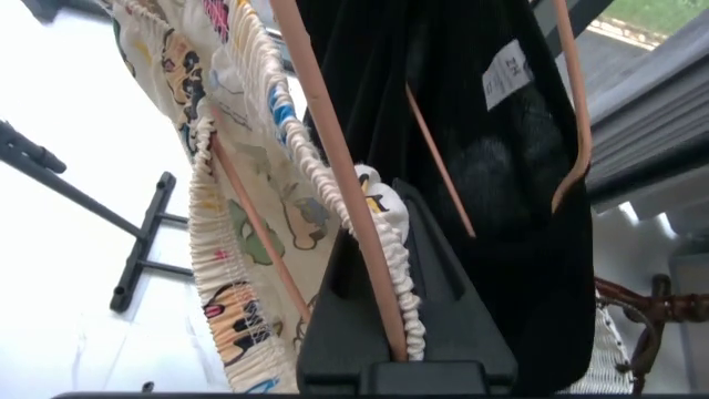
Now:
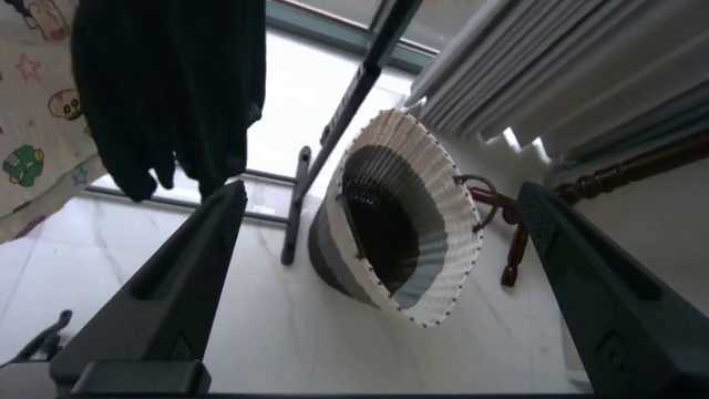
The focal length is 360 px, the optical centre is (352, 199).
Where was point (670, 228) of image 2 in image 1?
out of view
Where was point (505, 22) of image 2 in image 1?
[653, 104]
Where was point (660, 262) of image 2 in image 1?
out of view
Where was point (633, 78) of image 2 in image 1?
out of view
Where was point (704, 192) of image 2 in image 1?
out of view
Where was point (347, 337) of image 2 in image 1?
out of view
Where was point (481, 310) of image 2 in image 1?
out of view
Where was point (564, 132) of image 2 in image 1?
[701, 208]
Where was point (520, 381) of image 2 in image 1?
out of view
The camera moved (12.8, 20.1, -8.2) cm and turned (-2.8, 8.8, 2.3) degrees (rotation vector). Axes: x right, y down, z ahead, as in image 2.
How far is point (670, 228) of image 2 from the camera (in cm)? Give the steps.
Match in image 1: out of view, so can't triangulate
Estimated depth ≈ 114.3 cm
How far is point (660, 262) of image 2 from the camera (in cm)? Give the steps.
Match in image 1: out of view, so can't triangulate
Estimated depth ≈ 115.2 cm
